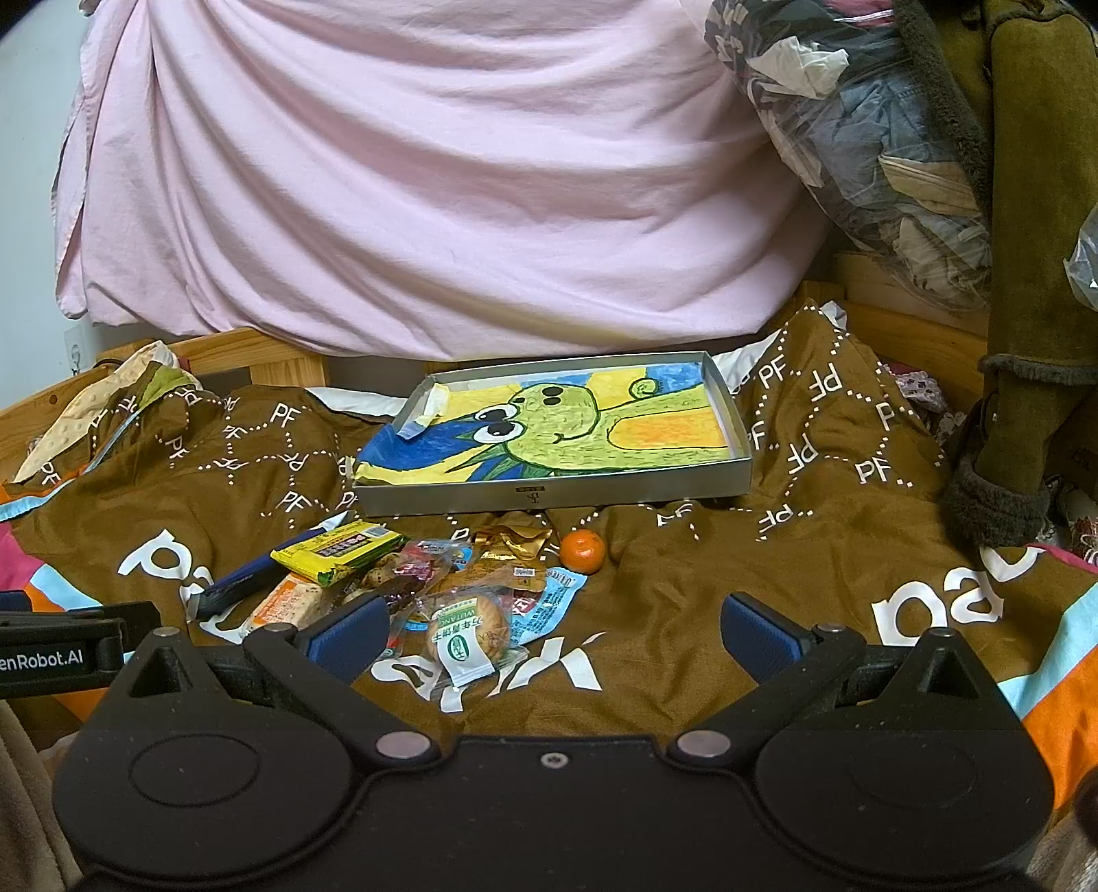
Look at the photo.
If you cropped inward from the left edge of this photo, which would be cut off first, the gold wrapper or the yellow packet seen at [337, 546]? the yellow packet
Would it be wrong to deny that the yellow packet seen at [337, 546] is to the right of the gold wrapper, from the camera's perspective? no
